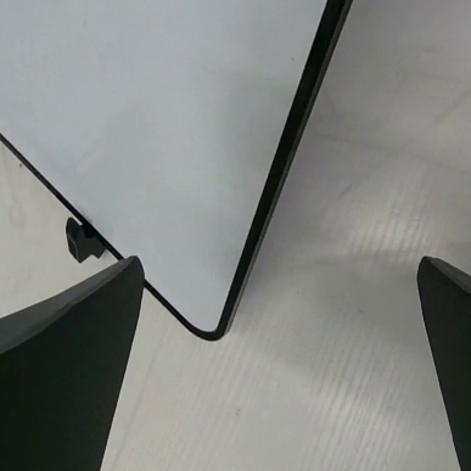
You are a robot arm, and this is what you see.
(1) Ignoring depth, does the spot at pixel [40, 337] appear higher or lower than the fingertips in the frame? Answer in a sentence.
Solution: The spot at pixel [40, 337] is lower in the frame.
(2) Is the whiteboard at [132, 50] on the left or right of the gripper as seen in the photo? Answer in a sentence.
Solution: For the whiteboard at [132, 50], it's left.
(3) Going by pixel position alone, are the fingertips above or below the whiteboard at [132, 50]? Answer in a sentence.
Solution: In the image, the fingertips are below the whiteboard at [132, 50].
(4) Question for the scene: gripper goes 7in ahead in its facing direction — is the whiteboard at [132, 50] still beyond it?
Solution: No.
